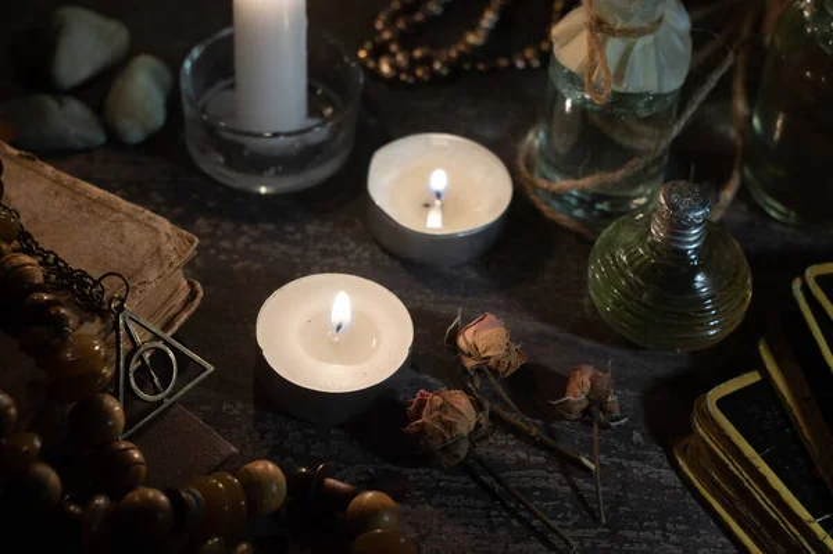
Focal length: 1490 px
### is the glass votive holder at <270, 147> behind the brown wooden bead at <233, 503> depth-wise
Answer yes or no.
Yes

### Estimate the distance from the camera to the deathly hallows pendant at <152, 370>.
13.7 in

### How far from the camera would you say the lit tealight candle at <332, 345> is?
14.4 in

### What's the 3D distance the deathly hallows pendant at <152, 370> to the spot at <805, 167>?
7.2 in

### Find the depth of the gray pebble at <139, 100>.
16.2 in

